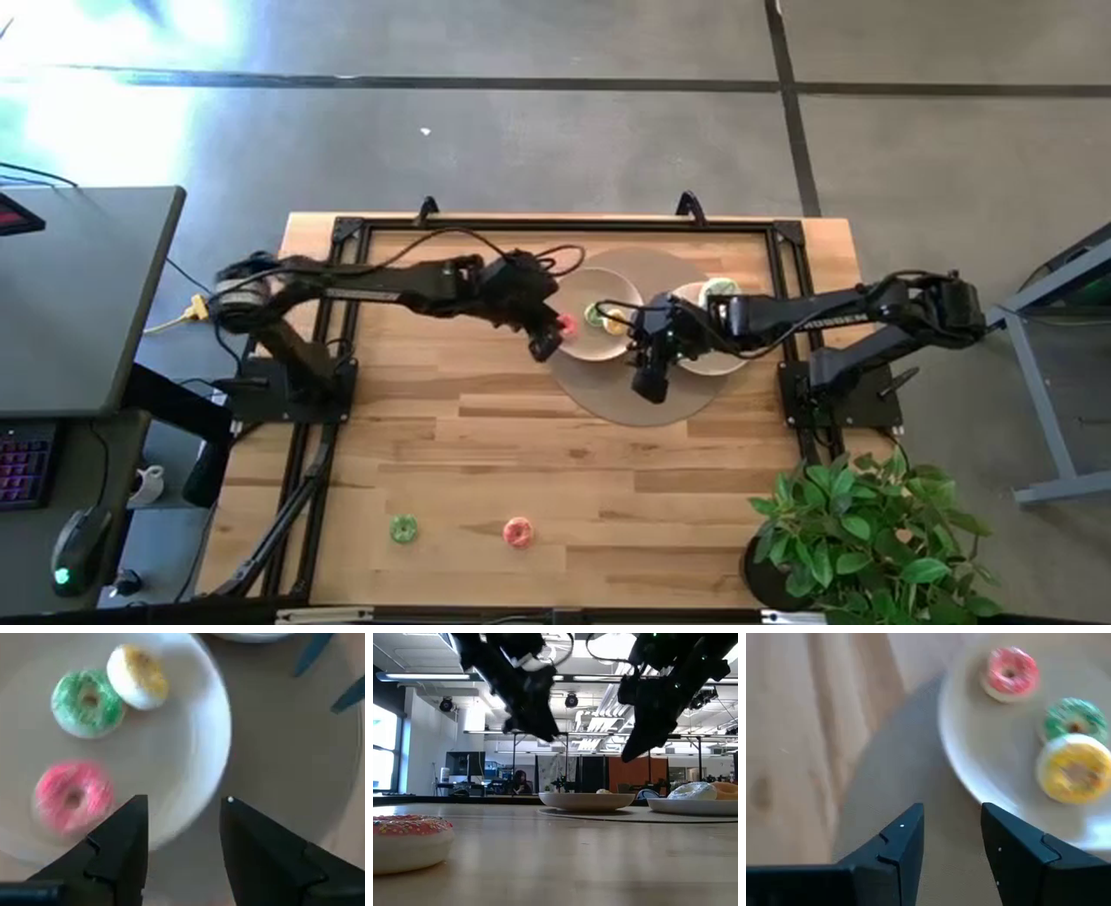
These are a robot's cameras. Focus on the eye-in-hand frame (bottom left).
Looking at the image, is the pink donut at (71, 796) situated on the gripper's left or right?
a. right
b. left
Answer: b. left
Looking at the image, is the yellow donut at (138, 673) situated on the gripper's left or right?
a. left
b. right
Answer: a. left
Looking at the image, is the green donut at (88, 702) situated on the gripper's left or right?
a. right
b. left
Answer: b. left
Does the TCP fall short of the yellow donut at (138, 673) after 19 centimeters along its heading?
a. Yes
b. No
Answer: b. No
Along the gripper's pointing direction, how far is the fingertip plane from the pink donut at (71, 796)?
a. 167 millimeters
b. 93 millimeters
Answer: b. 93 millimeters
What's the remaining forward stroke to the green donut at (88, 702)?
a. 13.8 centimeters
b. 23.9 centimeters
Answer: a. 13.8 centimeters
